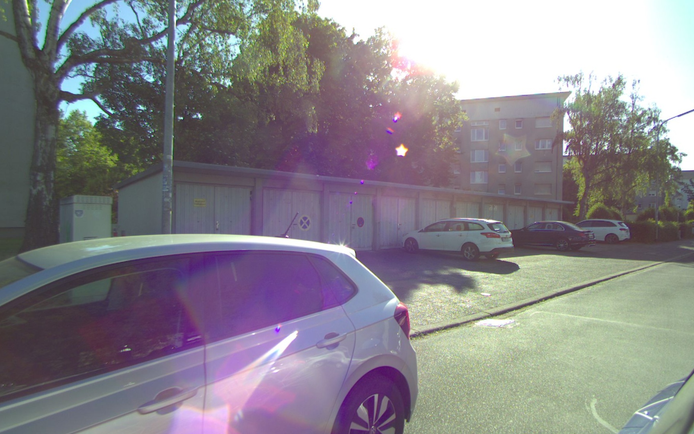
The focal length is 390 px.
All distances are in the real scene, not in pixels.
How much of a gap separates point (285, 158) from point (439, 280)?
17.7 meters

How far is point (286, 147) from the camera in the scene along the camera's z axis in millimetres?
23286

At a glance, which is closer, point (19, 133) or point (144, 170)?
point (144, 170)

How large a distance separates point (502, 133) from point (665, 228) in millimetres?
23464

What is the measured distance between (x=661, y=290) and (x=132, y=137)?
1997cm

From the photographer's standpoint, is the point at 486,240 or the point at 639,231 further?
the point at 639,231

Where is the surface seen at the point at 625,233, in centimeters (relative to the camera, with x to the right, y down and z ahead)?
(1757, 99, 2506)

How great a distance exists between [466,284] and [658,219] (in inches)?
1052

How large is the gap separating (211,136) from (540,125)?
4381 cm

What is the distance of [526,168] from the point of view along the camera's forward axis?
4867 cm

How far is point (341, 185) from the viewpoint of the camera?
49.4 ft

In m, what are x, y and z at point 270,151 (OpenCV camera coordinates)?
(-4.94, -4.13, 25.09)

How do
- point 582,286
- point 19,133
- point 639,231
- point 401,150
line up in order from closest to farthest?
point 582,286 → point 639,231 → point 401,150 → point 19,133

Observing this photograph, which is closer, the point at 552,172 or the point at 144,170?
the point at 144,170

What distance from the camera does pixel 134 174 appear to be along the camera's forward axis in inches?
496

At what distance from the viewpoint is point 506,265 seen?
12.5m

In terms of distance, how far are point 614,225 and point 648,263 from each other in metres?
12.9

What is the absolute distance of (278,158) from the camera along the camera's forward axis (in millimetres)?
24583

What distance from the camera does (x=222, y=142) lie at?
16427mm

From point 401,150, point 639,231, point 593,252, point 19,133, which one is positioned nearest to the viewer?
point 593,252

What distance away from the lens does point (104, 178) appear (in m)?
40.1

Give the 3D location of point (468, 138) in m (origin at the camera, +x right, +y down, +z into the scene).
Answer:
(15.67, -9.68, 50.65)

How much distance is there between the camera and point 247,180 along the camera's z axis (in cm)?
1245
